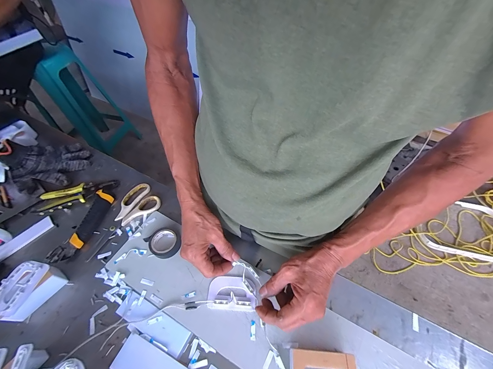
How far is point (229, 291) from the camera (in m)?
0.373
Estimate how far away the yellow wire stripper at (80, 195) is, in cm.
51.2
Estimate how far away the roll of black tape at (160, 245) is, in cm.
43.1
